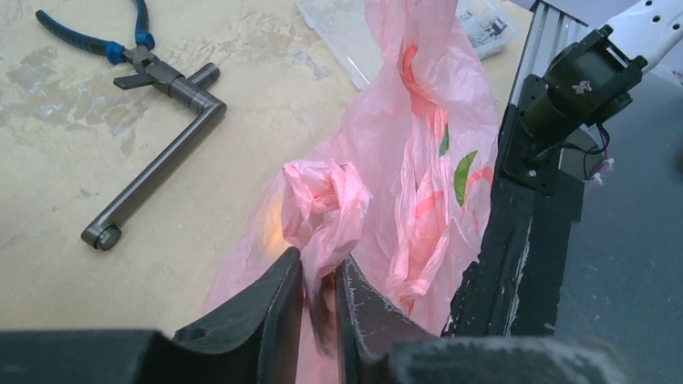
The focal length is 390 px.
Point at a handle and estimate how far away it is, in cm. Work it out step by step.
Pixel: (109, 48)
Edges: (37, 18), (123, 57)
Apparent span = √((123 − 37)² + (57 − 18)²) = 94 px
Physical span ≈ 11.1 cm
Distance = focal length × physical span ÷ apparent span = 390 × 11.1 ÷ 94 = 46.1 cm
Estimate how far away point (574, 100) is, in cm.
42.2
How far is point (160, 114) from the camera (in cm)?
42.8
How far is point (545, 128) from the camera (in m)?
0.49
